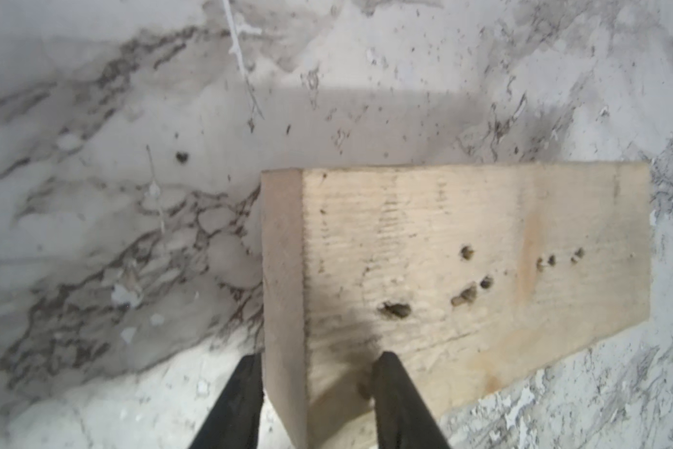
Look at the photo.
[request] left/right distance from the fingertips to the wooden block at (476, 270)
[reply] 2.1 inches to the right
[request] camera view, up or down, to get the fingers pointed at the wooden block
[reply] Up
[request] How far forward is the wooden block, measured from the fingertips along where the gripper points?
[reply] 0.8 inches
